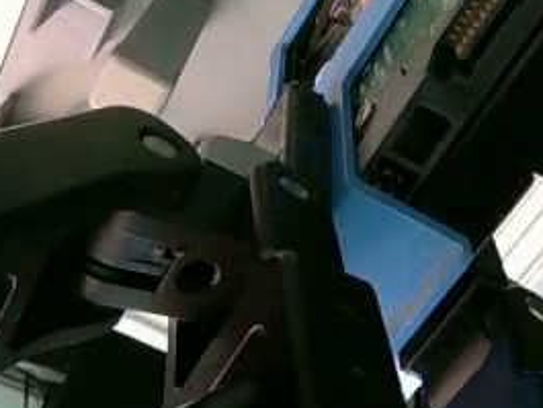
From the viewpoint of this photo, point (271,208) is 0.11 metres away.
Point (216,91) sits 0.48 metres from the camera.
In the comparison between point (97,314) and point (390,19), the closer to the camera is point (97,314).
The distance from the camera to point (351,384) is 0.08 metres.
